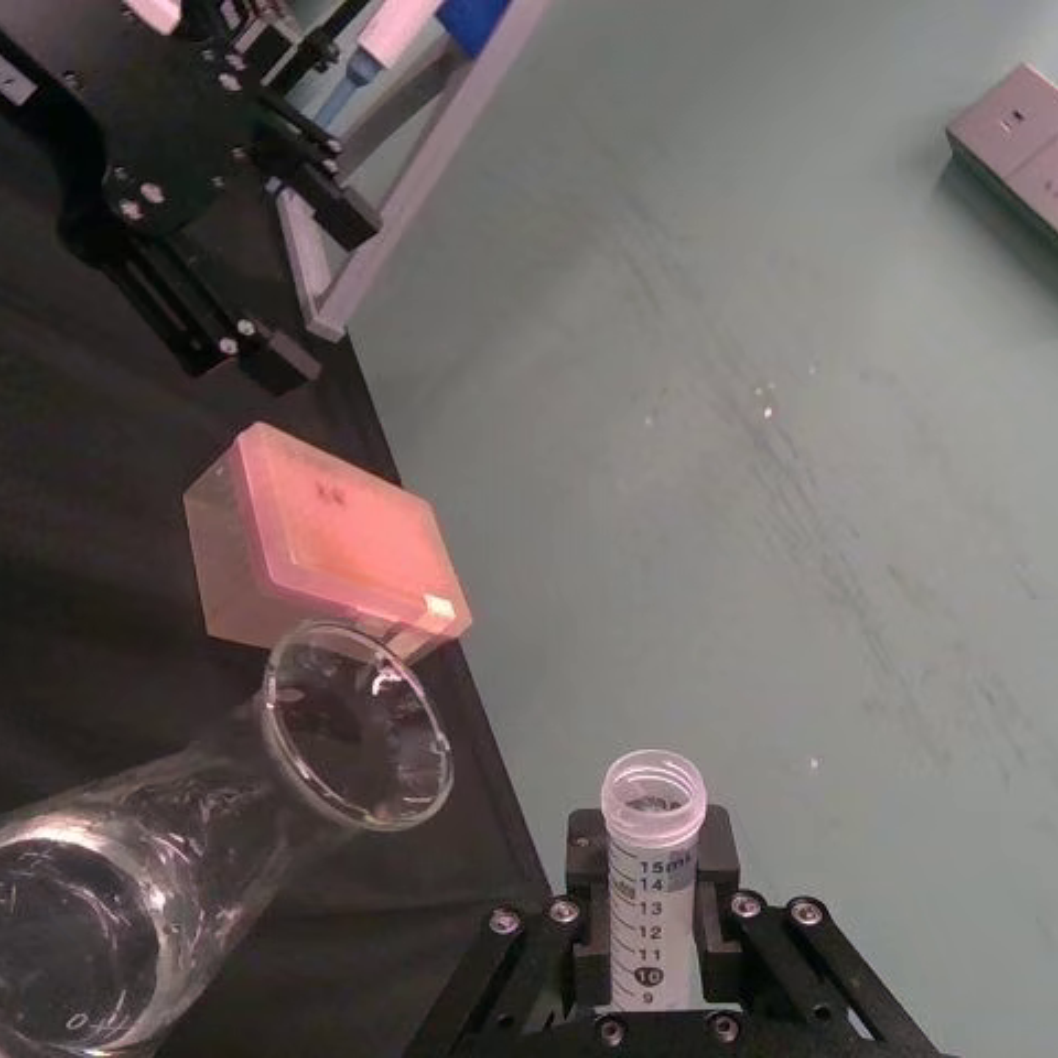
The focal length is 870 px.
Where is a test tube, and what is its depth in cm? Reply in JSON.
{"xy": [653, 865], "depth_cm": 14.1}
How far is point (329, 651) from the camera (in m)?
0.174
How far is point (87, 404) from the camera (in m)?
0.376
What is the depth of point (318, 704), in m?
0.171
